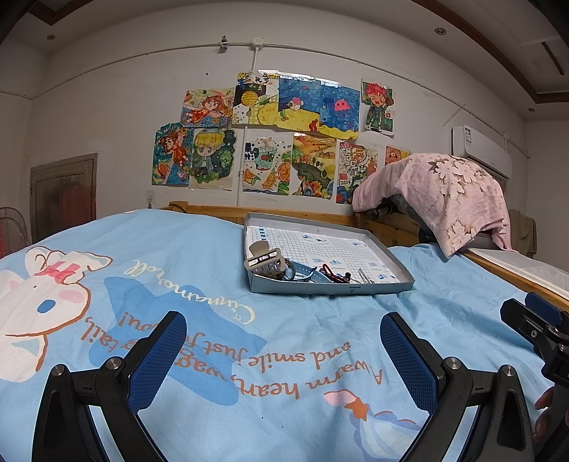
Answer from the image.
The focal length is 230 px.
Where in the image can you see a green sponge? not in frame
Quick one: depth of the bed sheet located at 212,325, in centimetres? about 25.9 cm
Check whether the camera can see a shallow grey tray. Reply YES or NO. YES
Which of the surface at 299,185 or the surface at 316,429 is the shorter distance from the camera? the surface at 316,429
